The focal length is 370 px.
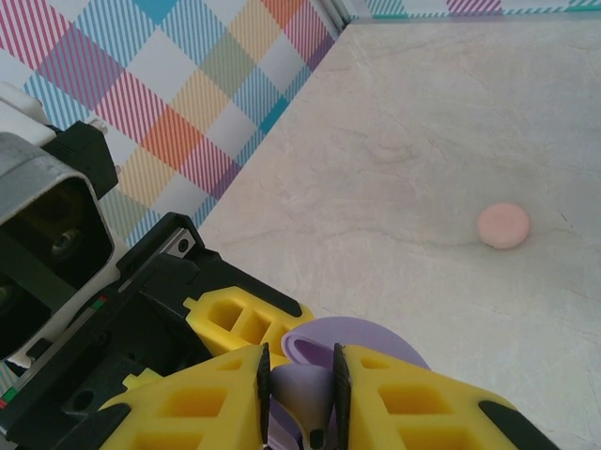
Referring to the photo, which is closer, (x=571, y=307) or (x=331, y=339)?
(x=331, y=339)

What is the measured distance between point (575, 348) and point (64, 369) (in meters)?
0.37

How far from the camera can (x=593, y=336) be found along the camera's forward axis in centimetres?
30.9

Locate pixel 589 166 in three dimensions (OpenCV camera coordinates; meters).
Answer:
(0.297, -0.061, 0.370)

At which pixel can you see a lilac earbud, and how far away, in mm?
[299,389], 88 mm

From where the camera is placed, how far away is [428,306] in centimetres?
39.7

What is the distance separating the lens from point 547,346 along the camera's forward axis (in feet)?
1.06

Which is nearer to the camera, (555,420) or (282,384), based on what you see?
(282,384)

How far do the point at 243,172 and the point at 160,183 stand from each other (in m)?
0.16

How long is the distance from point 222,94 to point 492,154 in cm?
48.8

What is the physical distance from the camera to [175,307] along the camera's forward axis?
0.401ft

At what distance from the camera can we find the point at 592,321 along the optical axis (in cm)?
31.4

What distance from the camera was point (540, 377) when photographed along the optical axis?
0.32 m

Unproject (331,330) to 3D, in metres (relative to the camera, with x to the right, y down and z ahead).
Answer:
(0.010, 0.030, 0.105)

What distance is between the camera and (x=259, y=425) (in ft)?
0.24

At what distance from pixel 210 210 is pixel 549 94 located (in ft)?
1.99

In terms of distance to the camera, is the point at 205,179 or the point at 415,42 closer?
the point at 415,42

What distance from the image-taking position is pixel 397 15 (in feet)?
2.22
